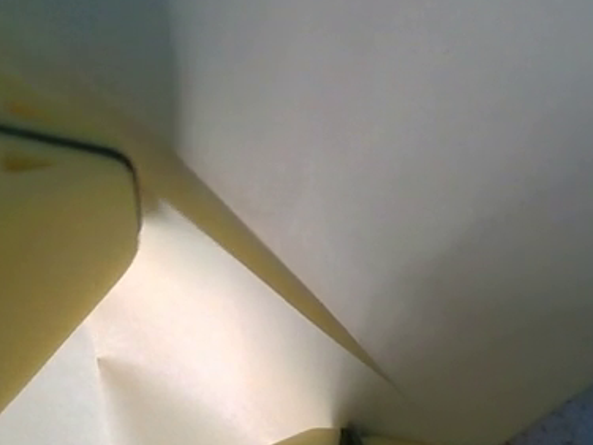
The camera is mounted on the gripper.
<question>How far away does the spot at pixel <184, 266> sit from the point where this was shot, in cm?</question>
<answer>about 9.7 centimetres</answer>
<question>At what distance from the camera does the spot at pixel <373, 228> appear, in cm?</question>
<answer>about 7.6 centimetres</answer>
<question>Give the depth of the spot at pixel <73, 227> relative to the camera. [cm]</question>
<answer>about 7.3 centimetres</answer>
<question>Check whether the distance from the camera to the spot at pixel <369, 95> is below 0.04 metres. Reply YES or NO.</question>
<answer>NO</answer>
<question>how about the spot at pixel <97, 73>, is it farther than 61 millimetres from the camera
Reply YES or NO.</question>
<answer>YES</answer>
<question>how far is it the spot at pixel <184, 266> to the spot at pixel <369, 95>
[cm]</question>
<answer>about 4.2 centimetres</answer>
